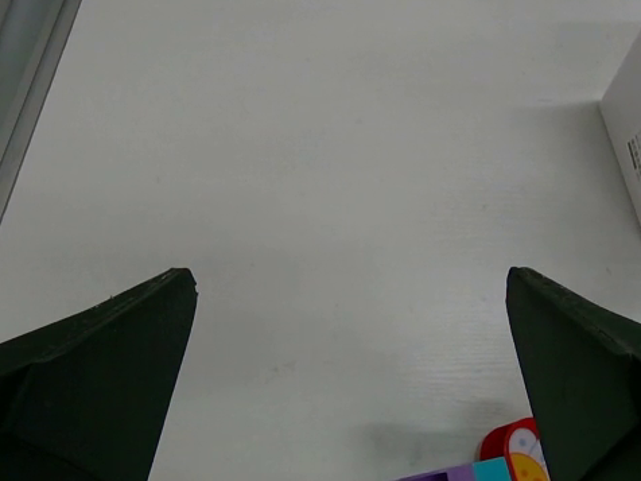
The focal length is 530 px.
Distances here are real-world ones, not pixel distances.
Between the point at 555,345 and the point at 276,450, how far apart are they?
0.768ft

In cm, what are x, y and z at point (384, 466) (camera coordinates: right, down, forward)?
(3.7, 12.8, 30.0)

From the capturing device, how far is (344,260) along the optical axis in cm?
35.5

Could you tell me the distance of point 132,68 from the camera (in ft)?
1.441

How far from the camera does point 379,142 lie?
395mm

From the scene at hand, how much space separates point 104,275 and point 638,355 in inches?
13.47

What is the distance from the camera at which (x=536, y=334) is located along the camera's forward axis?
0.121 meters

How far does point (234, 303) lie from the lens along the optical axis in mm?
347

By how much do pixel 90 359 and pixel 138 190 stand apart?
1.001 ft

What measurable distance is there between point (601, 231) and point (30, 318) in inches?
15.14

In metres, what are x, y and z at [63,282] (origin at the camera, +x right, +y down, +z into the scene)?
(-0.168, 0.027, 0.362)

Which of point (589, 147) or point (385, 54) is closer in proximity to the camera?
point (589, 147)

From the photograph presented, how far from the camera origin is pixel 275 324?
34.0 cm

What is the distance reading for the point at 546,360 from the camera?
0.115m

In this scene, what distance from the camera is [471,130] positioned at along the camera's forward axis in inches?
15.54

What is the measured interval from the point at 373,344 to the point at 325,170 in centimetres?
13.2

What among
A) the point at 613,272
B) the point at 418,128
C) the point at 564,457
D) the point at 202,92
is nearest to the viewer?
the point at 564,457

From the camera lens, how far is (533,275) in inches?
5.06

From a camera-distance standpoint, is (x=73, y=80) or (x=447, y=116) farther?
(x=73, y=80)

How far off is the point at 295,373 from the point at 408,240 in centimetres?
11.5

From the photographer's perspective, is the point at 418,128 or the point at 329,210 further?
the point at 418,128

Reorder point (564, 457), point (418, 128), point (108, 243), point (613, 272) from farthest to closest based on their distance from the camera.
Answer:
point (418, 128) → point (108, 243) → point (613, 272) → point (564, 457)

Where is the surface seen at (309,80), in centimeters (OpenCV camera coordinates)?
(-0.9, -13.0, 42.4)
